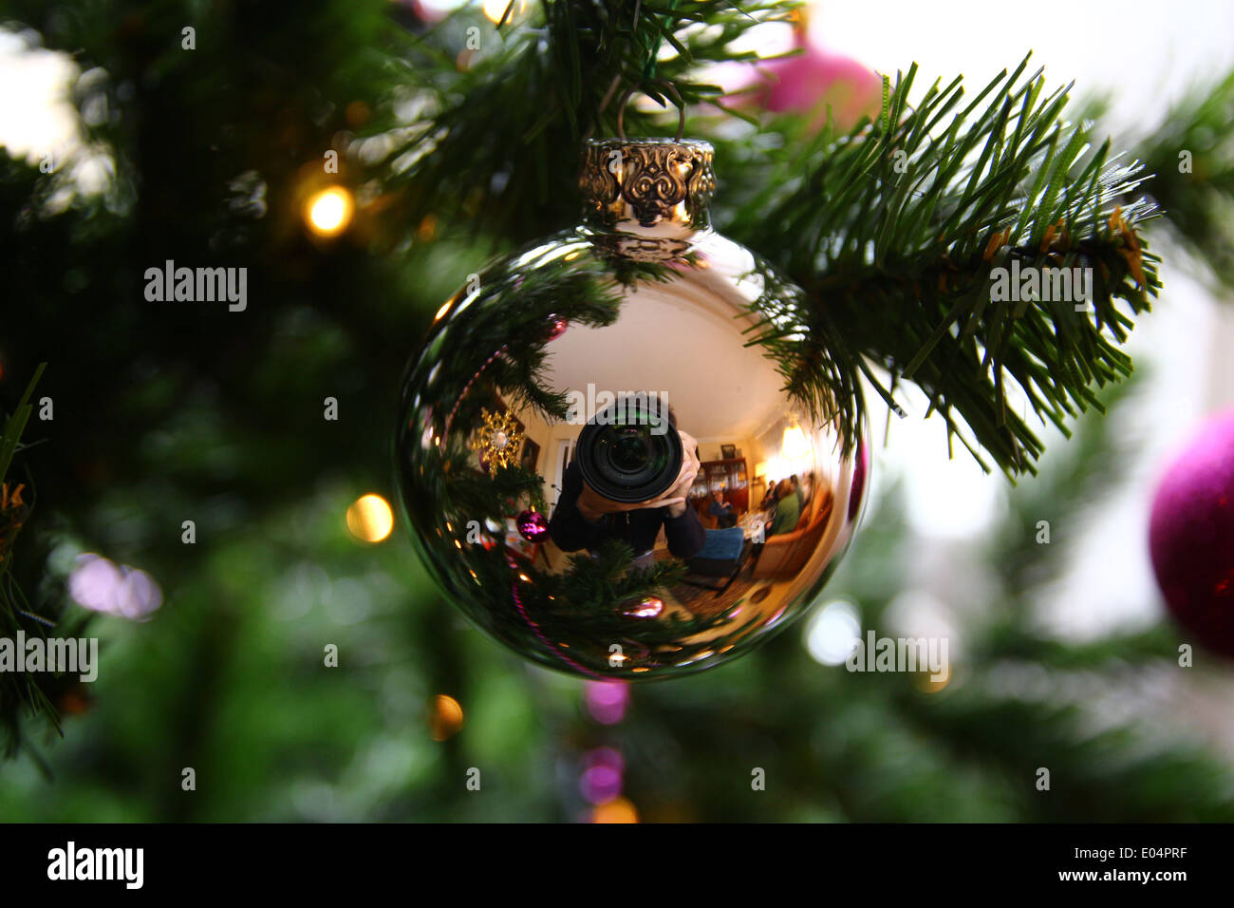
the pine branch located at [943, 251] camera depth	16.9 centimetres.
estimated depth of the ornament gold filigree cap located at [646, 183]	16.7 centimetres.
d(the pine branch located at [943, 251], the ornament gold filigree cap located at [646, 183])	4.1 centimetres.
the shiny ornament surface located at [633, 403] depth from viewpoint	14.9 centimetres.
